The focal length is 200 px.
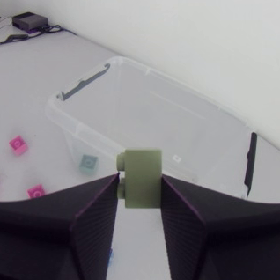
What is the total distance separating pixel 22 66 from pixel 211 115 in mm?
626

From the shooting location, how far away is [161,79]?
0.338 metres

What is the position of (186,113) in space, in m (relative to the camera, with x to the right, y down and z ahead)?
(0.085, -0.046, 0.353)

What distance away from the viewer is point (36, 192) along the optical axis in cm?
31.6

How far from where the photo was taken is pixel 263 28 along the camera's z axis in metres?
0.386

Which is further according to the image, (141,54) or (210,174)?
(141,54)

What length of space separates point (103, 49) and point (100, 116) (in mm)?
459

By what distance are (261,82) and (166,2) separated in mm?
372

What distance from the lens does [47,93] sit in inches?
20.05

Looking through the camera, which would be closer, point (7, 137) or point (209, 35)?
point (7, 137)

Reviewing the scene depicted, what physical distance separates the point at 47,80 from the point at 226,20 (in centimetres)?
54.9

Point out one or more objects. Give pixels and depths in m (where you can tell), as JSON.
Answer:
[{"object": "clear container", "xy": [163, 110]}, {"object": "lime brick", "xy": [138, 173], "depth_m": 0.104}]

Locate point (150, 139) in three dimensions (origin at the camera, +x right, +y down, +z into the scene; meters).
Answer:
(0.022, -0.001, 0.432)

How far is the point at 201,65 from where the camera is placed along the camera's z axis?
1.843ft

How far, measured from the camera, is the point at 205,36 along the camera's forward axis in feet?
1.643

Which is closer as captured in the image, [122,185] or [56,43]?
[122,185]

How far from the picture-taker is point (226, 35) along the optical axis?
0.461 metres

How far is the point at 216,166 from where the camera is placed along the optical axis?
36.6 centimetres
